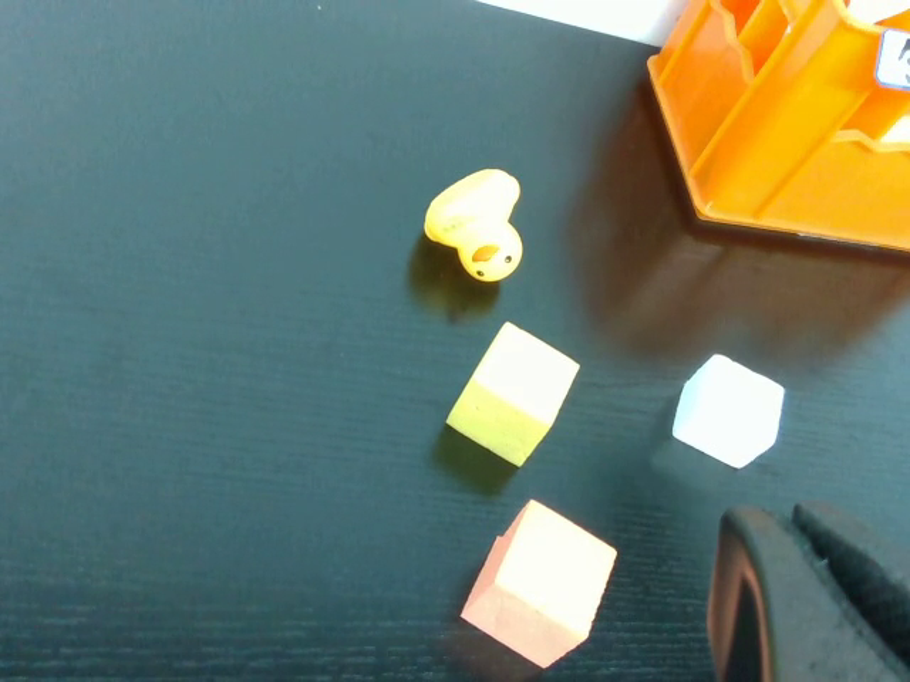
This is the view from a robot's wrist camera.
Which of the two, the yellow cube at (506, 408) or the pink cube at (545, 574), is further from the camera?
the yellow cube
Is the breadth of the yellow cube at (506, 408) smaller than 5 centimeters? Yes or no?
yes
